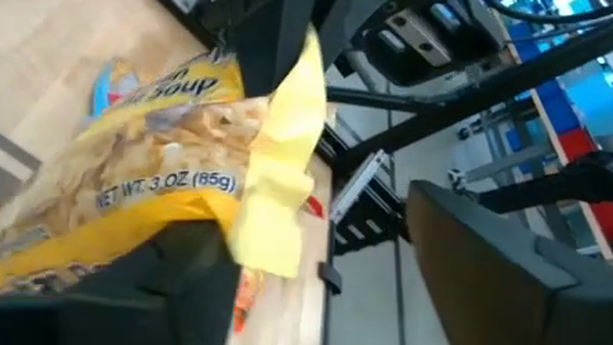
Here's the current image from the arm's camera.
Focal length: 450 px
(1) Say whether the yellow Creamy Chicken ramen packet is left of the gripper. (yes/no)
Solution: yes
